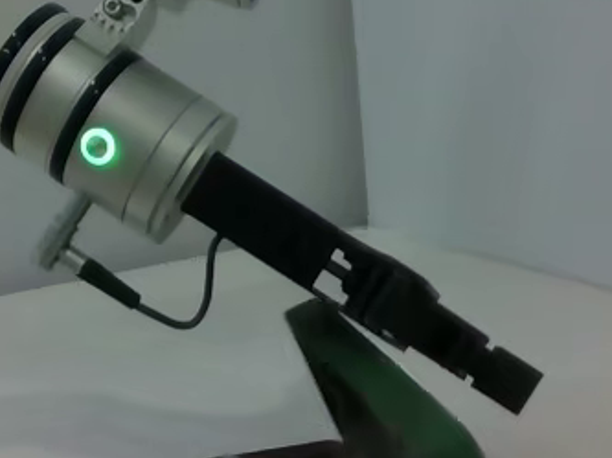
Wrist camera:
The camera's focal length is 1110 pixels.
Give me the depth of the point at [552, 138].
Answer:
0.764 m.
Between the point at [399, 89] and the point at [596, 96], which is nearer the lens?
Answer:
The point at [596, 96].
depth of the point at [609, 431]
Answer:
0.544 m.
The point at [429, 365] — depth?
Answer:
0.637 m.
